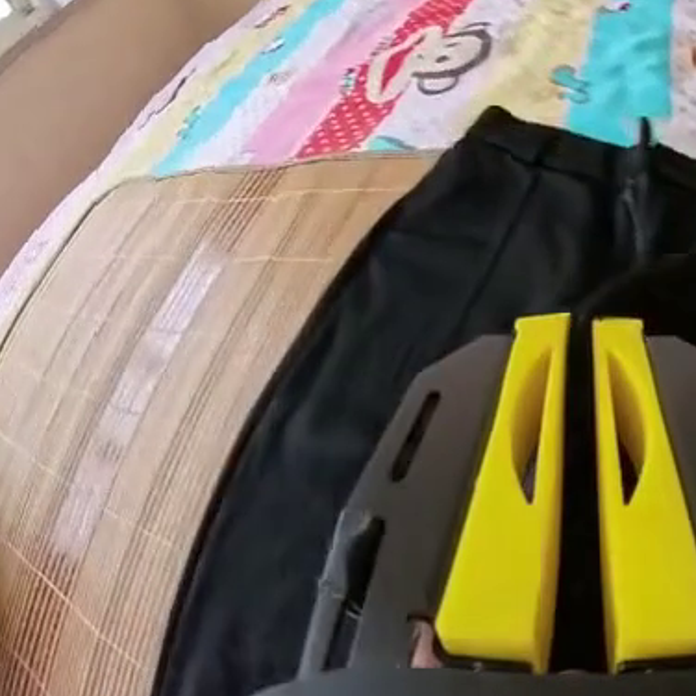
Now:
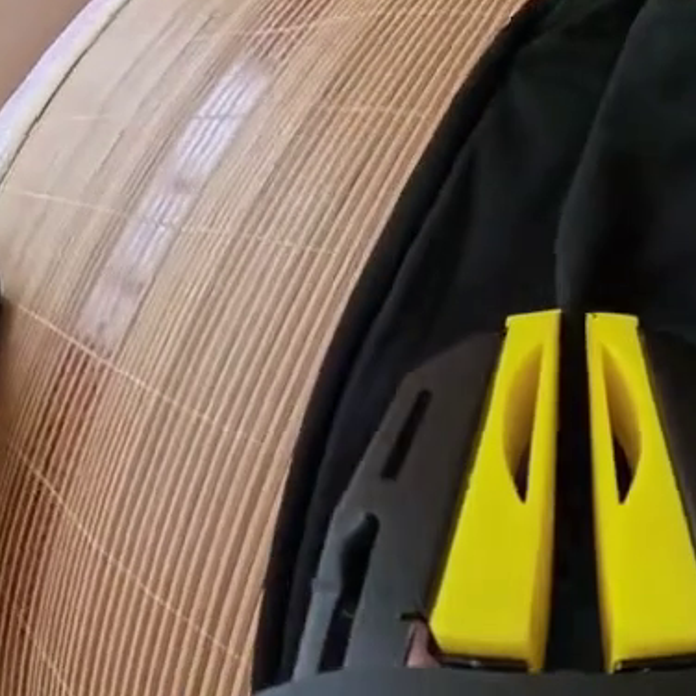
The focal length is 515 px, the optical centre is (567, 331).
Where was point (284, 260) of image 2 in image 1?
[160, 549]
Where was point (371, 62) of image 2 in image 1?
[211, 384]
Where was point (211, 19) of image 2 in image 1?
[118, 298]
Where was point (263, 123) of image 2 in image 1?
[147, 428]
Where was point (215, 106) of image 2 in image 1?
[119, 400]
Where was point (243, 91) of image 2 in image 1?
[136, 391]
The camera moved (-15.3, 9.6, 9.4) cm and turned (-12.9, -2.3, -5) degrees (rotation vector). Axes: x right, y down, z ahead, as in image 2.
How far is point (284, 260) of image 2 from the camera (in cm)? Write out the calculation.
Same point in image 1: (160, 549)
Lens distortion: too large to triangulate
Depth by eye ≈ 22.4 cm
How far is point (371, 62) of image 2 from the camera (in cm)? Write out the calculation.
Same point in image 1: (211, 384)
Lens distortion: too large to triangulate
Depth by eye ≈ 27.0 cm
